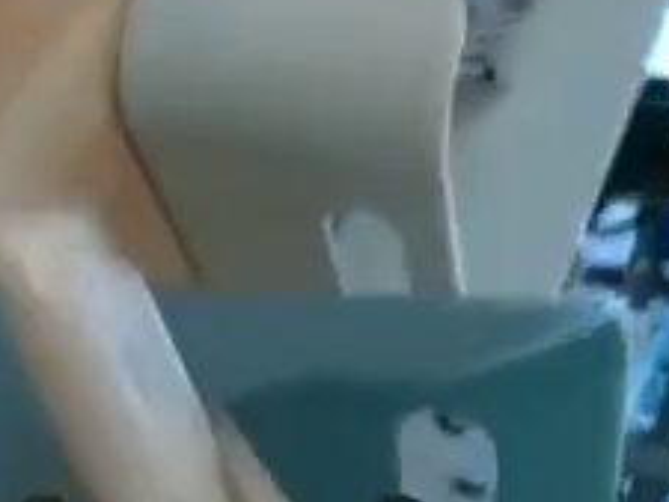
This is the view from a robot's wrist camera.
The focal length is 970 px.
Depth to pixel (123, 37), please. -> 0.225 m.
What's the distance to pixel (536, 245) from the camera position? -> 0.320 m.
What's the length of the vector from pixel (578, 132) to pixel (364, 19)? -> 0.164 m.
Would you say pixel (578, 132) lies more than 0.14 m from where the camera is? -> Yes.
If I'm looking through this camera, how far away is pixel (593, 22)? -> 0.367 m.
Checking: how far is pixel (408, 135) from pixel (432, 1)? -> 0.025 m.
Looking at this photo, what's the depth of pixel (364, 19)? -> 0.197 m.
Can you tell how far pixel (408, 135) is from the camera? -> 0.192 m.
